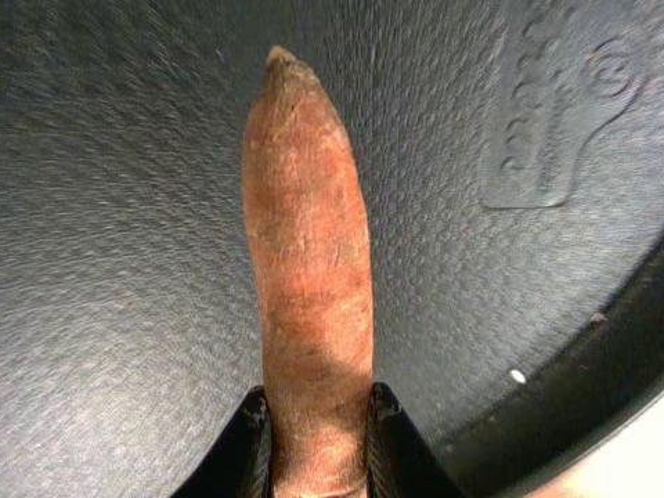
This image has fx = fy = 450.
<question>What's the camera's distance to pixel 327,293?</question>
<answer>0.077 m.</answer>
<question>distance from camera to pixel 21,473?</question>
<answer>0.144 m.</answer>
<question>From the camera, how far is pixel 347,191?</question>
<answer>0.076 m.</answer>
